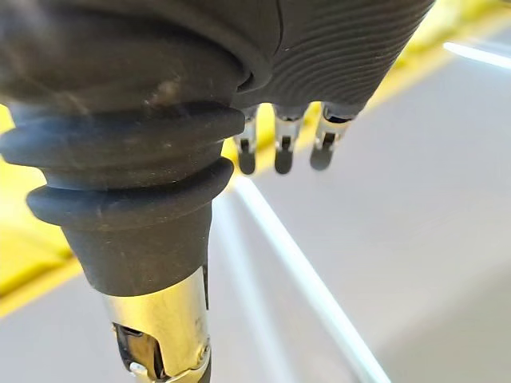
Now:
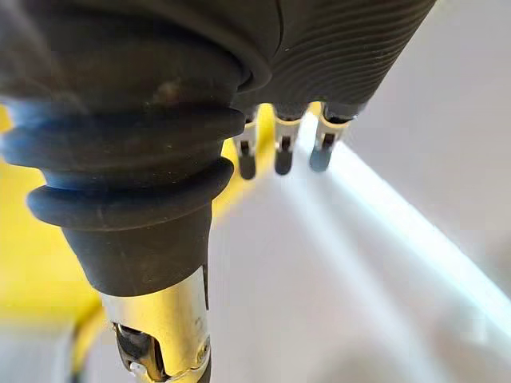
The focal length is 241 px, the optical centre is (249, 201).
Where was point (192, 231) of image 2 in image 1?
on the gripper
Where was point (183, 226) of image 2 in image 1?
on the gripper
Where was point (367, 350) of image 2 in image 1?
out of view
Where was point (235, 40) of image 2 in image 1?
on the gripper
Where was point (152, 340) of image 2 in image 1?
on the gripper
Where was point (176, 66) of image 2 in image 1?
on the gripper
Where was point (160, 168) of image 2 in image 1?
on the gripper
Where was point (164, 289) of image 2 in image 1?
on the gripper
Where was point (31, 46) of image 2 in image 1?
on the gripper
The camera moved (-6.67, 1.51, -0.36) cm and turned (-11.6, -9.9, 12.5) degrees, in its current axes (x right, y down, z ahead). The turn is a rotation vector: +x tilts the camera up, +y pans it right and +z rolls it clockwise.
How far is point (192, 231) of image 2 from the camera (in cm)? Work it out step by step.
In image 1: it moves with the camera, so can't triangulate
Depth by eye ≈ 7.3 cm
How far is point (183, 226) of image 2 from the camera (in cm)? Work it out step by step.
In image 1: it moves with the camera, so can't triangulate
Depth by eye ≈ 6.9 cm
